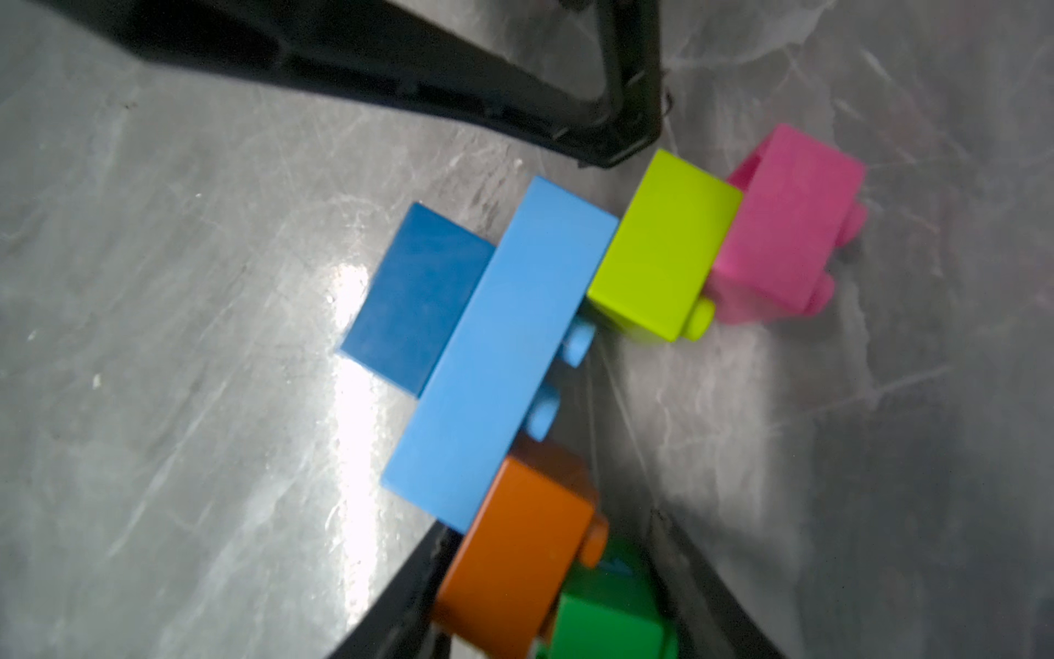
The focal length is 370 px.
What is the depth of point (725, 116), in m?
0.10
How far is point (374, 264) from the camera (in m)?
0.10
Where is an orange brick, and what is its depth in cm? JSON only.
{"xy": [539, 523], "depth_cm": 6.6}
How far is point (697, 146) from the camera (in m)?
0.10
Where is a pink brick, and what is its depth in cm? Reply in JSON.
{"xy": [799, 216], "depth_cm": 6.8}
